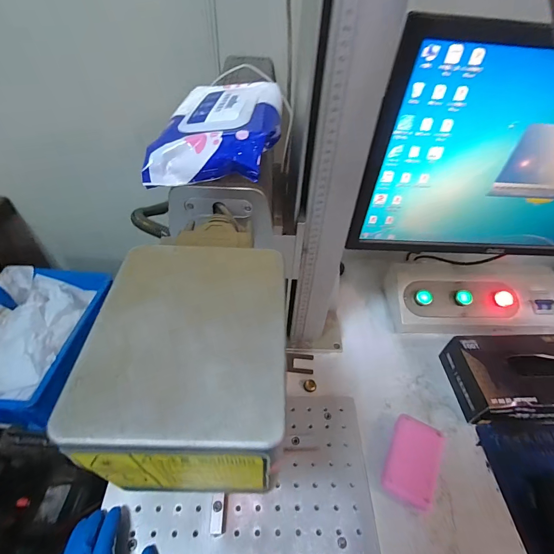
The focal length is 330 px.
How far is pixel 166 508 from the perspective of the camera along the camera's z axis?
0.410 metres

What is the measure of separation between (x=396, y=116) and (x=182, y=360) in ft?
1.053

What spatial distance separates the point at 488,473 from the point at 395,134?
1.548ft

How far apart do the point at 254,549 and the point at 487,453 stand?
0.348 meters

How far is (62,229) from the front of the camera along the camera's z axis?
3.165 ft

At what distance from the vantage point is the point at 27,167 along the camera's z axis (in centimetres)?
88.9

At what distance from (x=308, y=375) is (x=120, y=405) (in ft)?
1.427

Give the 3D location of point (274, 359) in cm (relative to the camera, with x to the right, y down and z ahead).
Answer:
(-0.1, 4.0, 15.8)

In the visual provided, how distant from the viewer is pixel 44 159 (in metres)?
0.896

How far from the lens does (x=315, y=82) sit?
0.295 metres

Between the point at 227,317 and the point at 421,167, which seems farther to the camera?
the point at 421,167

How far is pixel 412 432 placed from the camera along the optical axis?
18.42 inches

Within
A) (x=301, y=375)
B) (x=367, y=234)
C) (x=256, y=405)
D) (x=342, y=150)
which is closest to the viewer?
(x=256, y=405)

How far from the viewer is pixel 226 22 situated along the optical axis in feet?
1.842

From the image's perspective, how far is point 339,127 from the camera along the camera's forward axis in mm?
313

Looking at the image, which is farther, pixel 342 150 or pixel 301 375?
pixel 301 375

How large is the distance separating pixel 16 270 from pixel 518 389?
1042 mm

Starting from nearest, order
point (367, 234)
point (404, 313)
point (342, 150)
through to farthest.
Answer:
1. point (342, 150)
2. point (367, 234)
3. point (404, 313)

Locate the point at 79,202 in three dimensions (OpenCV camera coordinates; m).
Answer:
(-0.580, -0.218, 0.959)

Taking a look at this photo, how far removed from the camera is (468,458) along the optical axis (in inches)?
18.47

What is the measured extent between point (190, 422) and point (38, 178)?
1.044 metres

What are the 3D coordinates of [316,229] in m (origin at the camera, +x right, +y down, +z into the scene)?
(0.049, -0.058, 0.403)

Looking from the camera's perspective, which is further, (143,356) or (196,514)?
(196,514)
